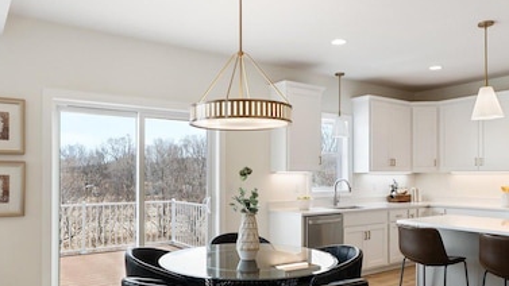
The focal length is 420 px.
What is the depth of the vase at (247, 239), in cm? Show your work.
Endpoints: (248, 212), (248, 261)
True size ≈ 33.9 cm
Size in pixels = 261 - 212 = 49 px
Depth = focal length * true size / size in pixels = 420 * 33.9 / 49 = 290.6 cm
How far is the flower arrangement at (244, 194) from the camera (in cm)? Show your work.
Endpoints: (252, 169), (240, 213)
True size ≈ 30.5 cm
Size in pixels = sqrt((252 - 240)^2 + (213 - 169)^2) = 46 px
Depth = focal length * true size / size in pixels = 420 * 30.5 / 46 = 278.5 cm
